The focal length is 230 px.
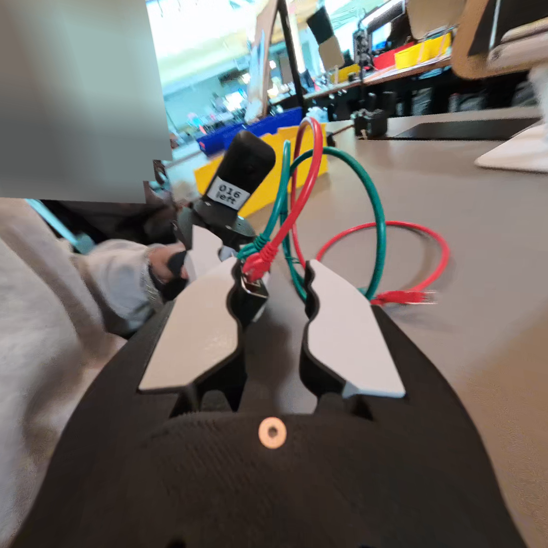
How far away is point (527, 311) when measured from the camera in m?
0.18

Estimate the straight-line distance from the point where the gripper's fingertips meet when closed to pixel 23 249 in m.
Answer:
0.27

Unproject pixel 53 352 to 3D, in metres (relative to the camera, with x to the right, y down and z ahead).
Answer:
(-0.199, 0.070, 0.207)

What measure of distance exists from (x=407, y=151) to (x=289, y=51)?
1.35 metres

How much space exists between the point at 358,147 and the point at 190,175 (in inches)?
32.67

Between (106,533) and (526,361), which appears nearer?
(106,533)

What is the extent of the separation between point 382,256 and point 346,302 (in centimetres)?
6.8

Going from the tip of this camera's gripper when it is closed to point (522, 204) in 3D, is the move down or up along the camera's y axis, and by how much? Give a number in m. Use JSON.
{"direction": "up", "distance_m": 0.076}

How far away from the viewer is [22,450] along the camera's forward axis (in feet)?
0.47

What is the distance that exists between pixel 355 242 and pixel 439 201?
13.9 centimetres

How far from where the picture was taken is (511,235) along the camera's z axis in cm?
24.4

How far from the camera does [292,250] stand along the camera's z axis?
36.2 centimetres

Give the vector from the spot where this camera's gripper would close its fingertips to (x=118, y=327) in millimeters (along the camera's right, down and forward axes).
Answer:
(-224, 84, 186)

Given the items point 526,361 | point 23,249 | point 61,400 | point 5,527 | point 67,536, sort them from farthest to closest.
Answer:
point 23,249
point 61,400
point 526,361
point 5,527
point 67,536

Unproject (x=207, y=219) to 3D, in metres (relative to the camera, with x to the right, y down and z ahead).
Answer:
(-0.065, -0.053, 0.223)

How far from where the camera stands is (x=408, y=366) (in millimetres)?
70

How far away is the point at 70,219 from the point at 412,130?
1.26 meters

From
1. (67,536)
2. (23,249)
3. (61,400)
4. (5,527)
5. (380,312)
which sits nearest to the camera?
(67,536)

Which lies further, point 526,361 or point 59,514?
point 526,361

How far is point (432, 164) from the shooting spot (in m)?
0.42

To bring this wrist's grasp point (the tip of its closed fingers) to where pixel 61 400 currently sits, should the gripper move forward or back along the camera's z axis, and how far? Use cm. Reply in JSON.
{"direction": "forward", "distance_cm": 4.7}

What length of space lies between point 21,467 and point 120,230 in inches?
42.75

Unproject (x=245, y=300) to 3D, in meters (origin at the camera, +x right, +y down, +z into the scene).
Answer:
(-0.019, 0.018, 0.154)

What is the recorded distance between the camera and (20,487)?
13.2cm

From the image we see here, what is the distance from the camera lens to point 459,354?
0.17 m

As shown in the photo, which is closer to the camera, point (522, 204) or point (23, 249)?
point (23, 249)
